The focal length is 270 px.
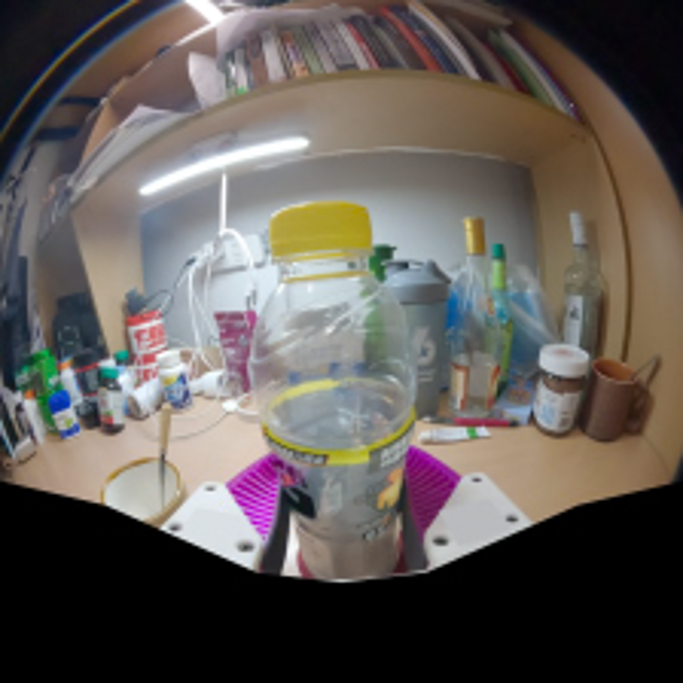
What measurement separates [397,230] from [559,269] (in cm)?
38.7

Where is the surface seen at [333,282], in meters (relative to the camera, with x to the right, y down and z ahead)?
(-0.003, -0.017, 0.079)

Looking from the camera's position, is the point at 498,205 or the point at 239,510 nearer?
the point at 239,510

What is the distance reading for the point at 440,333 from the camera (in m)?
0.34

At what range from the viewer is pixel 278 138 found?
1.007 feet

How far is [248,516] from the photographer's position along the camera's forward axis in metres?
0.07

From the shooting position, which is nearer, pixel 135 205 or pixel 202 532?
pixel 202 532

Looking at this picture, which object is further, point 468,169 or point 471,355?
point 468,169

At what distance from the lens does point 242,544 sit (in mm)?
59

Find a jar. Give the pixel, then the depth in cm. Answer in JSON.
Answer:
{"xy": [562, 388], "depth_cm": 25.0}

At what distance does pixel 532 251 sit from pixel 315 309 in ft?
2.33

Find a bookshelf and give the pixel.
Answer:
[367,47]

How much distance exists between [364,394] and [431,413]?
1.089ft

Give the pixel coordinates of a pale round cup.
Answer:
(141, 483)

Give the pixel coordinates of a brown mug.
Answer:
(620, 397)

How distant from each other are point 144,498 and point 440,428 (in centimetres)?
35.8

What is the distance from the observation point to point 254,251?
0.62 m

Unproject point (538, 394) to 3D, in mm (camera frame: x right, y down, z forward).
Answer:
(276, 78, 295)

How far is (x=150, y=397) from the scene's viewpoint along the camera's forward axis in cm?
41.1

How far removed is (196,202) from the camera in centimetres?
59.3

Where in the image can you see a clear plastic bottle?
[330, 382]

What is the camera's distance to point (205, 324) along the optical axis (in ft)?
2.26
